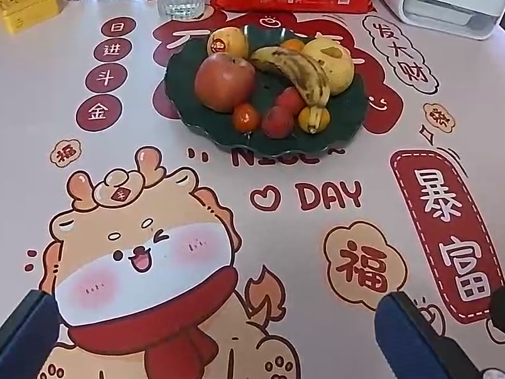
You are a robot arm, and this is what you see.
Prompt: What's the minimum gripper opening that fits around the red apple at (223,82)?
(A) 6.2 cm
(B) 12.8 cm
(C) 26.2 cm
Response: A

